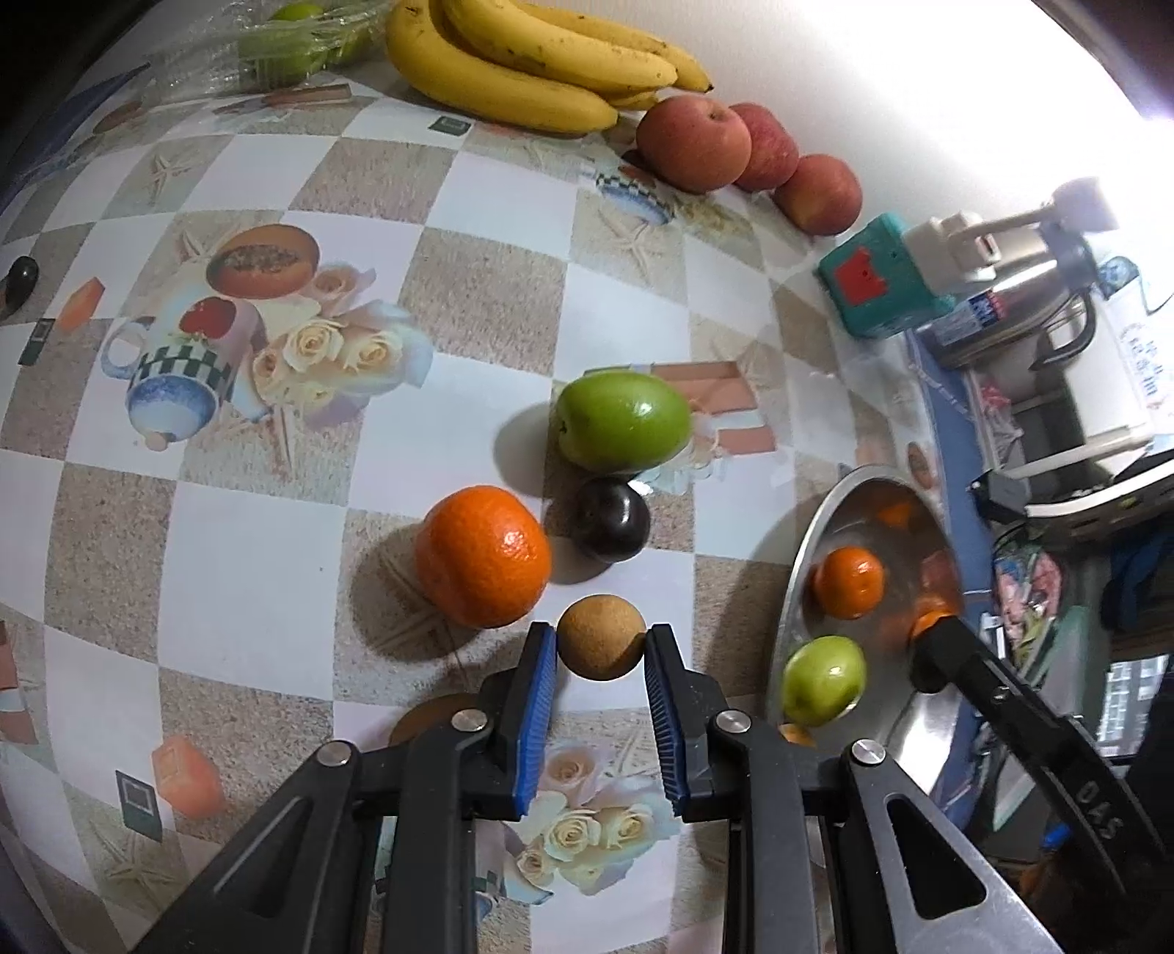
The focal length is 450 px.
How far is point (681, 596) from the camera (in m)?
0.177
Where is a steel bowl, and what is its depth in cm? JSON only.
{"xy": [874, 508], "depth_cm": 22.8}
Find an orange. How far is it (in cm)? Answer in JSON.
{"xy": [483, 551], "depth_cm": 11.1}
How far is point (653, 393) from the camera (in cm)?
14.8
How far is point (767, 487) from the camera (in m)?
0.210
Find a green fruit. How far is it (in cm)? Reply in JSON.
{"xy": [621, 422], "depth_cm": 14.1}
